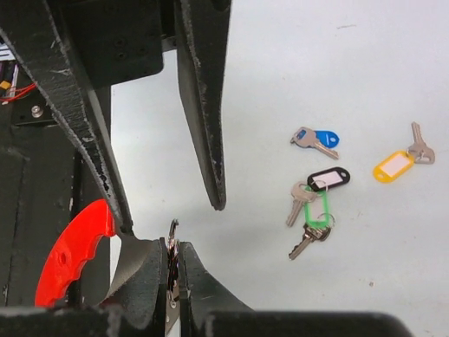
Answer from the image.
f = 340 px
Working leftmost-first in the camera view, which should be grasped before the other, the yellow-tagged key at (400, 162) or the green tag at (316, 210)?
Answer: The green tag.
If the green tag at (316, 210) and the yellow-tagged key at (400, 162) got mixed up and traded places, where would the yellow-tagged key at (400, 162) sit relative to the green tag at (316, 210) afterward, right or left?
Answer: Left.
